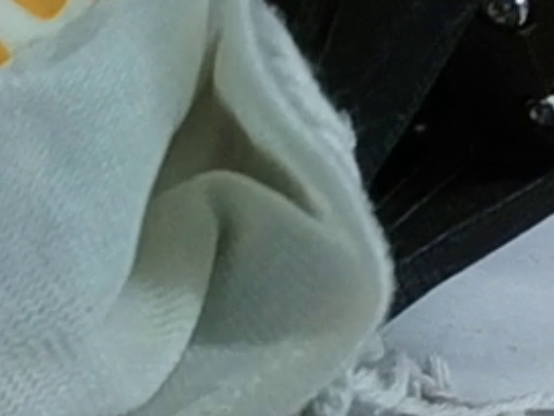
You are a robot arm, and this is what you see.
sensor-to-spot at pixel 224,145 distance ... 2.9 in
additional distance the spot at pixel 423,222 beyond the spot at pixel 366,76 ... 1.0 in
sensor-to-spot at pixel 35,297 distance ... 2.4 in
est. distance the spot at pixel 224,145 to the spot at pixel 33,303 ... 1.1 in
